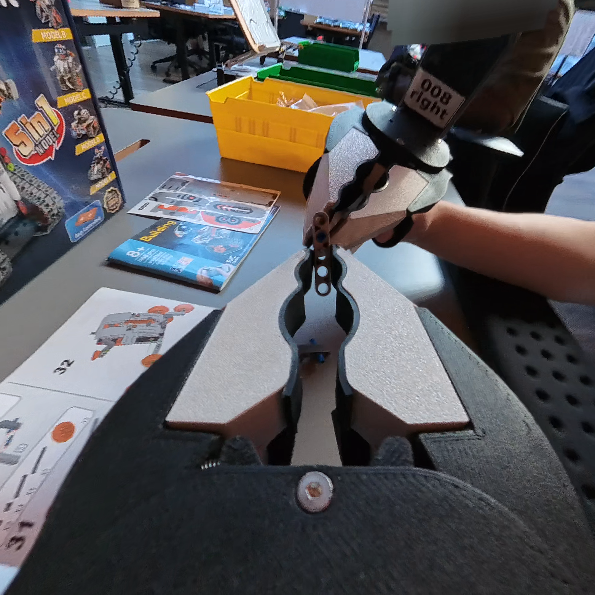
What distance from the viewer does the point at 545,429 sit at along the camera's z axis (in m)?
0.208

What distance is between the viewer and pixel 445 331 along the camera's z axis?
0.084 m

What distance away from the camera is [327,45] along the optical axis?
143.8cm

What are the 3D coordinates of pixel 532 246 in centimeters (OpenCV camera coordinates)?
(24.2, -5.3, 28.9)

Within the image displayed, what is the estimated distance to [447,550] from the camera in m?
0.045

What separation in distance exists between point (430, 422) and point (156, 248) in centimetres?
34.3

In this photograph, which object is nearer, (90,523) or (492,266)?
(90,523)

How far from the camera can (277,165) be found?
21.17 inches

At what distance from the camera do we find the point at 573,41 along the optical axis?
8.450 feet

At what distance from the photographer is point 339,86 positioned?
842 mm

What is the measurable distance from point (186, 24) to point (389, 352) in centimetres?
522.0

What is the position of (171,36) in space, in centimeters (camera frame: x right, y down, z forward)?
(-154.9, -330.1, 378.8)

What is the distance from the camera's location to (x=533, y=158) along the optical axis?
2.903ft

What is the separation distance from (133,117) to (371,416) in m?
0.804

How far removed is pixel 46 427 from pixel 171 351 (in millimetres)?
188

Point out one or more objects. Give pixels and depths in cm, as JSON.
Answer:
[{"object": "pin", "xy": [320, 237], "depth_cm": 14.2}, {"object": "sticker sheet", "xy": [211, 203], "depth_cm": 43.1}, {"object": "yellow bin", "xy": [267, 126], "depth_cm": 49.0}, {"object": "blue booklet", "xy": [188, 252], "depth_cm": 34.7}, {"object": "robot kit box", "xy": [18, 130], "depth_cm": 25.7}, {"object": "black perforated chair", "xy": [571, 387], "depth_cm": 23.4}]

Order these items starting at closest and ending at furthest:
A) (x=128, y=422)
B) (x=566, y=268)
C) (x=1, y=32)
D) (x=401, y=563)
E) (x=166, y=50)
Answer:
(x=401, y=563)
(x=128, y=422)
(x=1, y=32)
(x=566, y=268)
(x=166, y=50)

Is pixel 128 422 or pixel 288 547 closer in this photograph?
pixel 288 547
